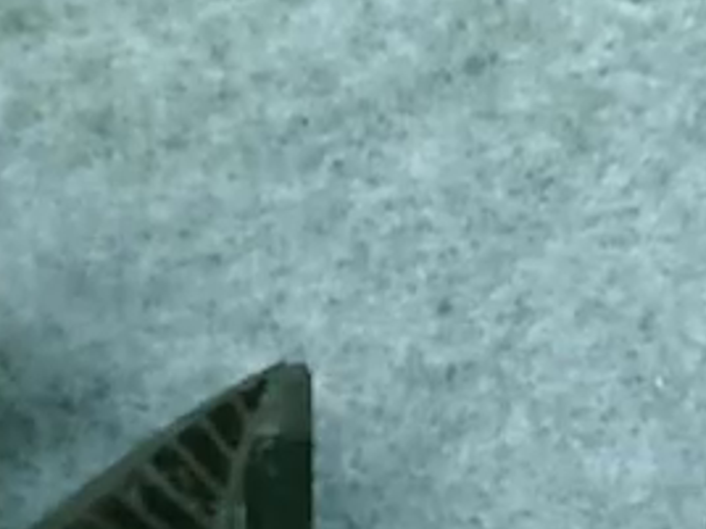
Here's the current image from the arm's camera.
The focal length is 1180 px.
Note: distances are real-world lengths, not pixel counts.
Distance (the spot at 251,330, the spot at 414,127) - 2.9 centimeters
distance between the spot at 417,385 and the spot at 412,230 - 1.7 centimeters
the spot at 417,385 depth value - 13.3 centimeters
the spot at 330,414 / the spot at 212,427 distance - 2.5 centimeters
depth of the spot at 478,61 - 13.3 centimeters
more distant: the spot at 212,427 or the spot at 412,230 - The spot at 412,230
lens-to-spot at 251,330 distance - 13.2 centimeters
